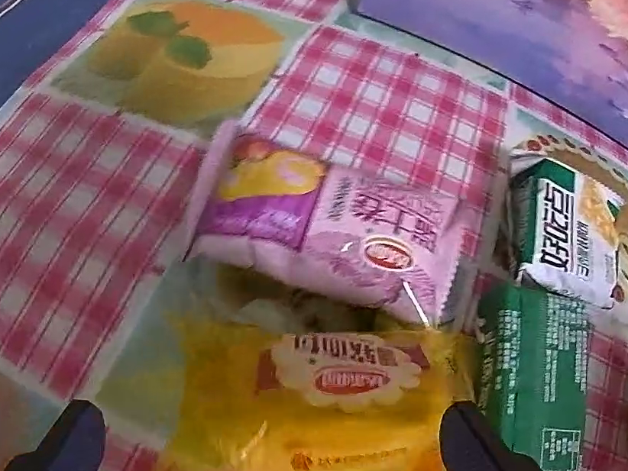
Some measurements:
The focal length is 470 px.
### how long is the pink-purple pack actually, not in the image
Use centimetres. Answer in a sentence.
I'd guess 10.3 cm.

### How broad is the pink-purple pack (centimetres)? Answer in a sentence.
It measures about 4.6 cm.

